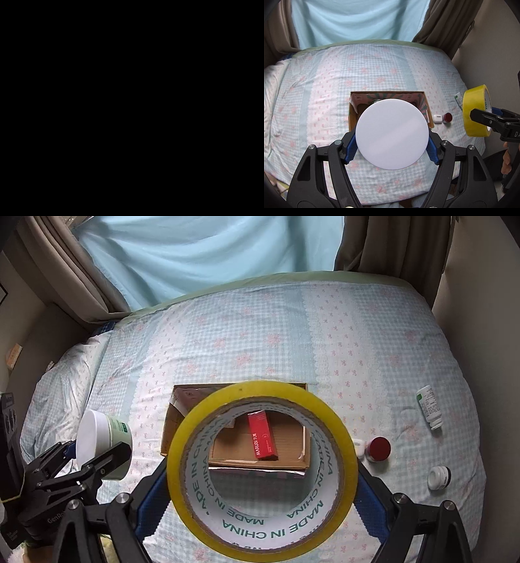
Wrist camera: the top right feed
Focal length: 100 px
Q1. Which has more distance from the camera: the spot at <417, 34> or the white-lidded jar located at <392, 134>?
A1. the spot at <417, 34>

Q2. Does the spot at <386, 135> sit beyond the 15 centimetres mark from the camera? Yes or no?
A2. no

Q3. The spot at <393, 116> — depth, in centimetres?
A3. 8.5 centimetres

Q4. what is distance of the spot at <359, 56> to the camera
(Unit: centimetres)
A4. 57.8 centimetres

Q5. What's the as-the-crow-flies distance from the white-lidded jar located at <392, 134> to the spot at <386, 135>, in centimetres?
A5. 0.5 centimetres

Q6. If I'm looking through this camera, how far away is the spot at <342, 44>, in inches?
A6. 23.6 inches

